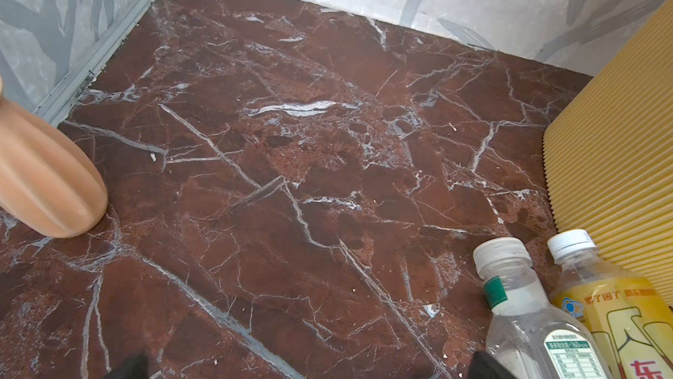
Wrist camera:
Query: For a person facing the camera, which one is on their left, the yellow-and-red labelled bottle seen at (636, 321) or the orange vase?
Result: The yellow-and-red labelled bottle
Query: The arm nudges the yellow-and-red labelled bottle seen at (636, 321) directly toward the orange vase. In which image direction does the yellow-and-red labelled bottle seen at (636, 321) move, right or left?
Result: Left
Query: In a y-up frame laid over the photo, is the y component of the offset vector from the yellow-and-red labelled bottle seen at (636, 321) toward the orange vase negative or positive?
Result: Positive
